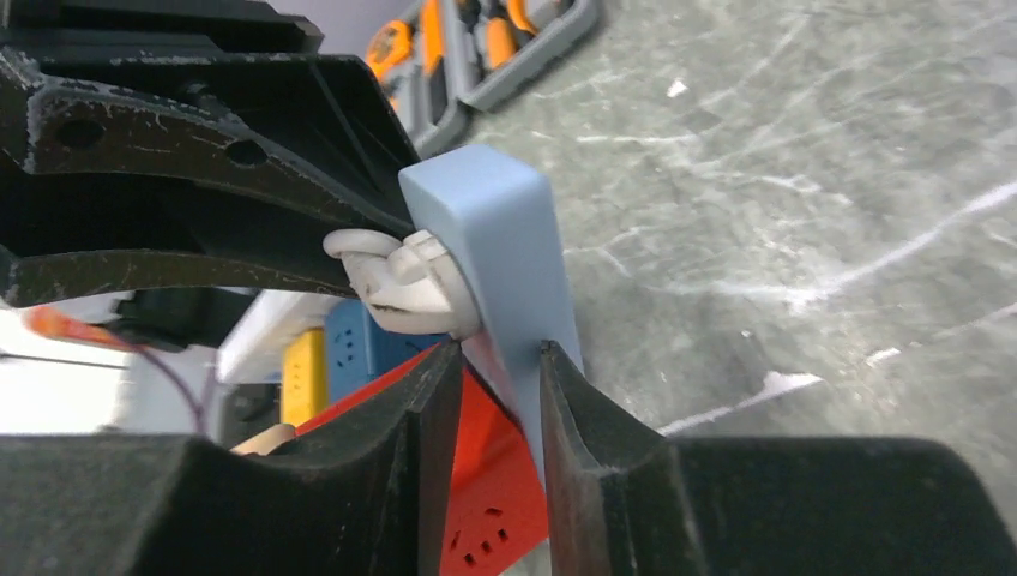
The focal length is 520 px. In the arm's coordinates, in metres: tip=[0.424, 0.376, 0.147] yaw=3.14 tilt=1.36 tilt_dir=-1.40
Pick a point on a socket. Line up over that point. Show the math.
Socket: at (504, 228)
Spot straight below the gripper: (497, 350)
Offset right in the picture ≈ 0.024 m
Offset up in the picture ≈ 0.020 m
Picture right, in the arm's axes = (cos(yaw), sin(yaw)) = (cos(3.14), sin(3.14)) = (-1.000, 0.002)
Picture up, in the arm's axes = (-sin(yaw), cos(yaw)) = (-0.002, -1.000)
Move = offset right × picture right + offset up × picture up = 0.024 × (-1.000, 0.002) + 0.020 × (-0.002, -1.000) = (-0.024, -0.020) m
Target = tip + move = (0.424, 0.376) + (-0.024, -0.020) = (0.400, 0.356) m
Length of the move = √((-0.024)² + (-0.020)²) = 0.031 m
Lined up already (within 0.02 m)? 0.031 ≥ 0.02, so no
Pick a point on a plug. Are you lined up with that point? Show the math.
Plug: at (402, 282)
Spot straight below the gripper: (497, 350)
Offset right in the picture ≈ -0.010 m
Offset up in the picture ≈ 0.014 m
Picture right, in the arm's axes = (cos(yaw), sin(yaw)) = (cos(3.14), sin(3.14)) = (-1.000, 0.002)
Picture up, in the arm's axes = (-sin(yaw), cos(yaw)) = (-0.002, -1.000)
Move = offset right × picture right + offset up × picture up = -0.010 × (-1.000, 0.002) + 0.014 × (-0.002, -1.000) = (0.010, -0.014) m
Target = tip + move = (0.424, 0.376) + (0.010, -0.014) = (0.434, 0.362) m
Length of the move = √(0.010² + (-0.014)²) = 0.017 m
Lined up (within 0.02 m)? 0.017 < 0.02, so yes
